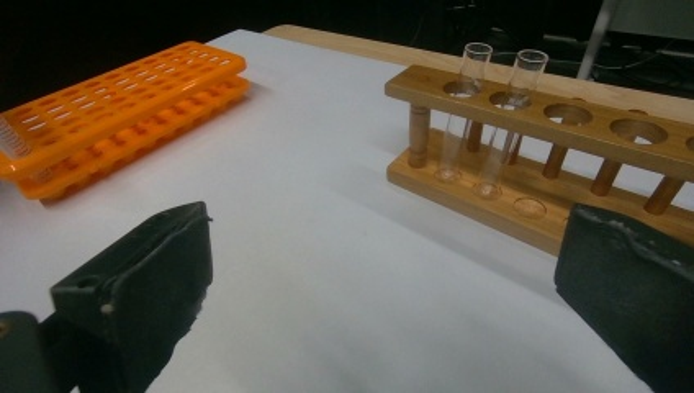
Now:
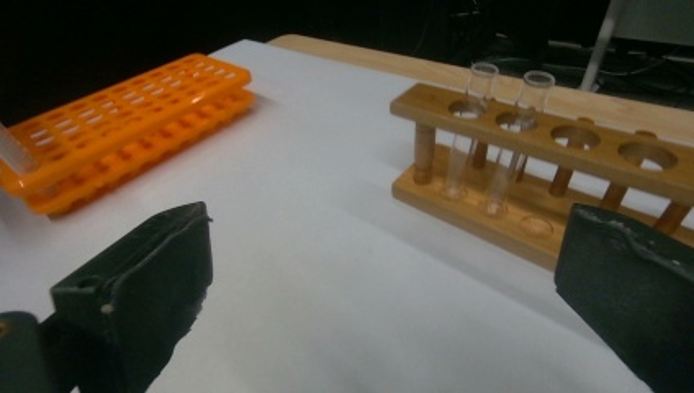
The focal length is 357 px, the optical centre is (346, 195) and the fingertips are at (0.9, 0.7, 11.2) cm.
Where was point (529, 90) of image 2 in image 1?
[523, 71]
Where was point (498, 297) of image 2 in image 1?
[493, 277]
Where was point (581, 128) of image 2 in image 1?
[574, 106]
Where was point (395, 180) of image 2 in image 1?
[390, 164]
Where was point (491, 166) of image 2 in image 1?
[485, 149]
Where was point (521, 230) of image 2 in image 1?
[515, 210]
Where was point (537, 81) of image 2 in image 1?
[531, 58]
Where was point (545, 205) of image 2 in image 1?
[539, 187]
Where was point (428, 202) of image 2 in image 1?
[422, 185]
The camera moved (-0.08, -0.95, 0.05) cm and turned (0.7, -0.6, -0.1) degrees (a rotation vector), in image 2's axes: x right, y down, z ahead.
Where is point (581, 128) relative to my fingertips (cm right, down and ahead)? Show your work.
Match in image 1: (574, 106)
Lens distortion: small
Corrected for the turn = (574, 106) rotated by (-0.7, 0.6, 0.1) degrees = (579, 110)
Shift in y = 110 - 128 = -18 px
Pixels from centre = 110 - 195 = -85 px
Depth = (focal length * move down - pixels from centre * move ahead) / shift = (357 * (-0.95) - (-85) * 0.05) / (-18) = (-339.15 - (-4.25)) / (-18) = -334.9 / (-18) = 18.6 cm
Right of the camera ≈ 12.4 cm
Down from the camera ≈ -3.5 cm
From the fingertips = (right, down, depth) - fingertips = (12.4, -3.5, 18.6) - (0.9, 0.7, 11.2) = (11.5, -4.2, 7.4) cm
Between the fingers? no
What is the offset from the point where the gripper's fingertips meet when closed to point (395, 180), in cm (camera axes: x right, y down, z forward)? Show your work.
Match in image 1: (390, 164)
Lens distortion: small
Corrected for the turn = (390, 164) rotated by (-0.7, 0.6, 0.1) degrees = (394, 168)
Shift in y = 168 - 180 = -12 px
Pixels from centre = 168 - 195 = -27 px
Depth = (focal length * move down - pixels from centre * move ahead) / shift = (357 * (-0.95) - (-27) * 0.05) / (-12) = (-339.15 - (-1.35)) / (-12) = -337.8 / (-12) = 28.2 cm
Right of the camera = (x - centre x) * depth / focal length = (395 - 346) * 28.2 / 357 = 3.9 cm
Down from the camera = (y - centre y) * depth / focal length = (180 - 195) * 28.2 / 357 = -1.2 cm
From the fingertips = (right, down, depth) - fingertips = (3.9, -1.2, 28.2) - (0.9, 0.7, 11.2) = (3.0, -1.9, 17.0) cm
Between the fingers? no
